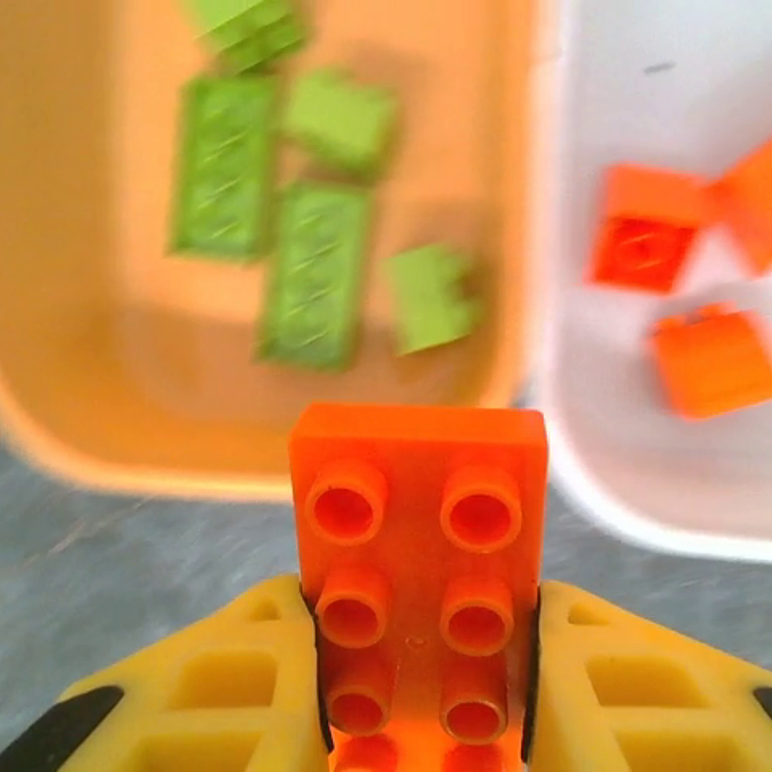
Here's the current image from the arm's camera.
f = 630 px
What's the real length of the lime green brick @ 311,306, longest dimension? In millimetres, please.
The maximum extent of the lime green brick @ 311,306 is roughly 65 mm.
Grasp planning: width of the lime green brick @ 311,306? In millimetres, please.
Width-wise, the lime green brick @ 311,306 comes in at 32 mm.
Depth comparison between the orange two-by-four brick @ 418,499 and the orange lego @ 719,369: which is farther?
Measured from the camera, the farther of the orange two-by-four brick @ 418,499 and the orange lego @ 719,369 is the orange lego.
Any idea how wide the orange lego @ 719,369 is? In millimetres, please.
Edge to edge, the orange lego @ 719,369 spans 33 mm.
How far apart are the orange two-by-four brick @ 418,499 and the lime green brick @ 311,306 in real space, point to point? In millimetres, please.
In the real scene, the orange two-by-four brick @ 418,499 and the lime green brick @ 311,306 are separated by 157 mm, point to point.
